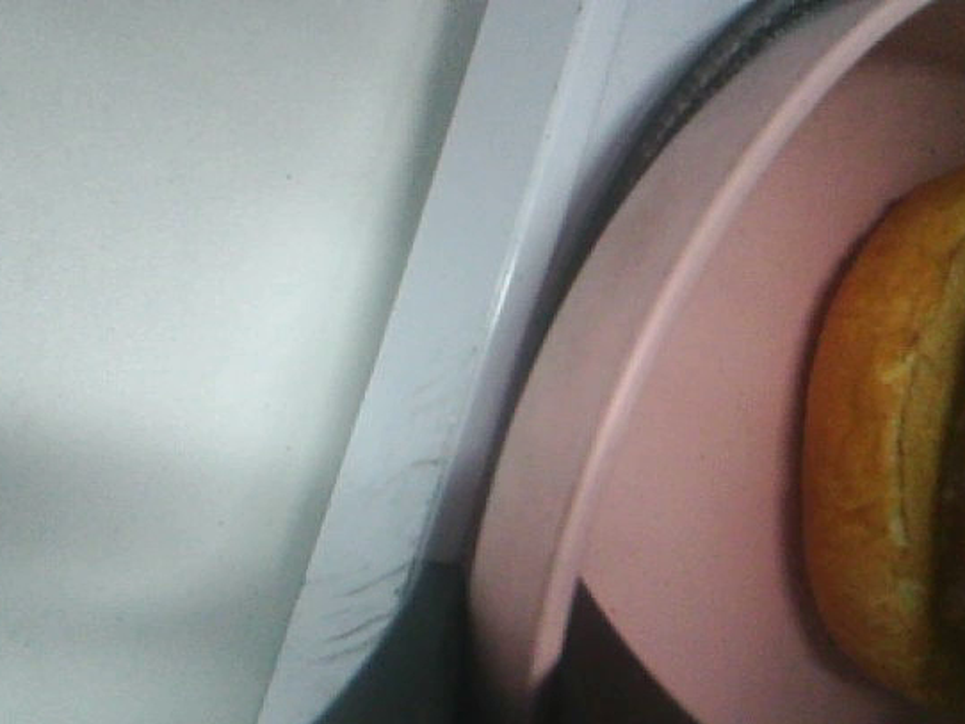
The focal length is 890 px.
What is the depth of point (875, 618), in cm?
14.2
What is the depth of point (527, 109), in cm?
13.4
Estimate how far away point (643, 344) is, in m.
0.09
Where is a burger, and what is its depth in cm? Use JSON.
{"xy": [914, 445], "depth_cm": 13.6}
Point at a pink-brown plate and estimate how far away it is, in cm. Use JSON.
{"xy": [664, 408], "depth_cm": 13.9}
